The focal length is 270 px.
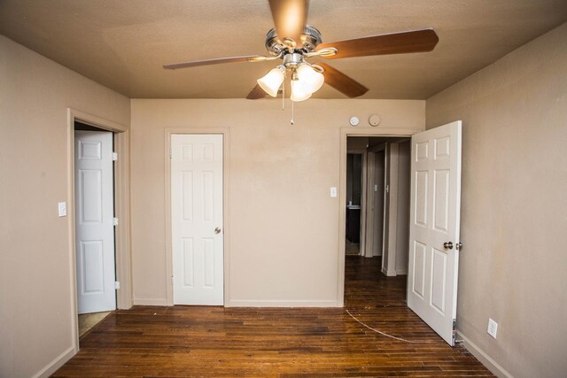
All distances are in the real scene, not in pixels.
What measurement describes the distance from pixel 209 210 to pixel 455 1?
2764 mm

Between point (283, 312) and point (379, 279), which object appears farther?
point (379, 279)

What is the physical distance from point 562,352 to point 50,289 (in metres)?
3.51

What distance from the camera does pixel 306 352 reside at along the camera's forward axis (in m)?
2.30

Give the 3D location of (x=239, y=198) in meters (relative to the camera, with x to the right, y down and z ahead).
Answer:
(-0.51, 0.11, 3.11)

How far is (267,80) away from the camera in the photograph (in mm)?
1308

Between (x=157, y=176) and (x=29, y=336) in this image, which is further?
(x=157, y=176)

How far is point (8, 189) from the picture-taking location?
5.75 feet

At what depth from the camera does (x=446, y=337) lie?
2432 millimetres

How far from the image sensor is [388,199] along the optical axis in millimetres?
4266

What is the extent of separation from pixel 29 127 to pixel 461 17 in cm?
288

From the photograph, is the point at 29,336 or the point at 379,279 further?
the point at 379,279

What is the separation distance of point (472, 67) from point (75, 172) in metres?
3.96

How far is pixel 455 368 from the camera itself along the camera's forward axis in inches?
83.2

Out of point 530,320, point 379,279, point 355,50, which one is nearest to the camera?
point 355,50

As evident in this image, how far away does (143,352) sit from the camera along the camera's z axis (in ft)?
7.55

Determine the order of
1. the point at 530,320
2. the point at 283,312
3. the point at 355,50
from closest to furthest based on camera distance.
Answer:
1. the point at 355,50
2. the point at 530,320
3. the point at 283,312

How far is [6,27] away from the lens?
161cm

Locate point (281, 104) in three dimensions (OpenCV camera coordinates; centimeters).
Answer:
(-3, -97, 307)

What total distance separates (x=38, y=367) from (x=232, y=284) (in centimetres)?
169

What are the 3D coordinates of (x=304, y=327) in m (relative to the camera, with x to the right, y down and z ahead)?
(0.21, 1.40, 2.71)

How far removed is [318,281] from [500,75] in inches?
101

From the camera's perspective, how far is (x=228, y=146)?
3.08 m
